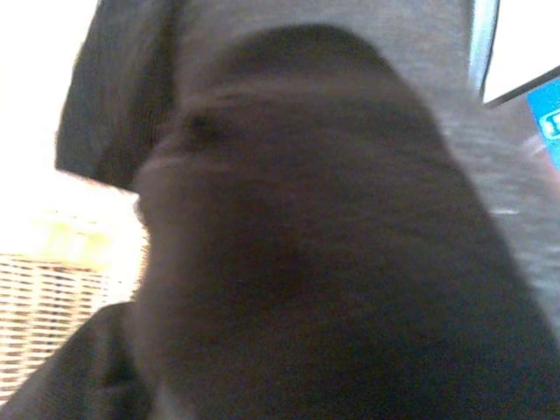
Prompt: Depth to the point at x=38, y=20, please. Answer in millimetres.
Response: Its depth is about 244 millimetres.

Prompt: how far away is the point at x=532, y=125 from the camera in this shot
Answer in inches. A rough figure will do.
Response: I'd estimate 9 inches.

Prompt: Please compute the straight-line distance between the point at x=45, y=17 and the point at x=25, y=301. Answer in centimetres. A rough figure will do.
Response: It's about 20 centimetres.

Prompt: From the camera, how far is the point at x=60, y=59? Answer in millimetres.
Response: Its depth is about 252 millimetres.

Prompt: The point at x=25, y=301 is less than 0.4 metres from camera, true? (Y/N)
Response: Y.

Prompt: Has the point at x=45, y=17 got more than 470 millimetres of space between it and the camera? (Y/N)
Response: N.

